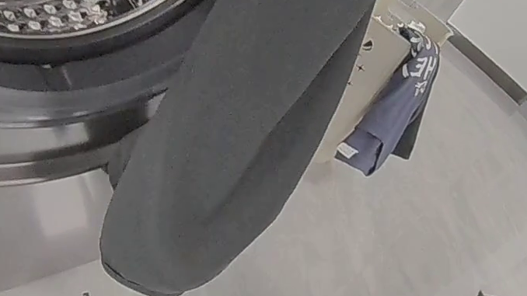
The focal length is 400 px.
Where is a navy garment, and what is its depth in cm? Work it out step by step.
Pixel: (389, 121)
Opposite edges: (358, 170), (439, 63)
Size in the image = sqrt((439 - 358)**2 + (170 - 63)**2) = 134 px
Physical size ~ 25.8 cm
Distance from the camera = focal length * physical size / size in the image = 400 * 25.8 / 134 = 77.0 cm
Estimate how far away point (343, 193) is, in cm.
89.9
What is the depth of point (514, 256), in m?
1.052
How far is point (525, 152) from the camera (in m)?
1.741
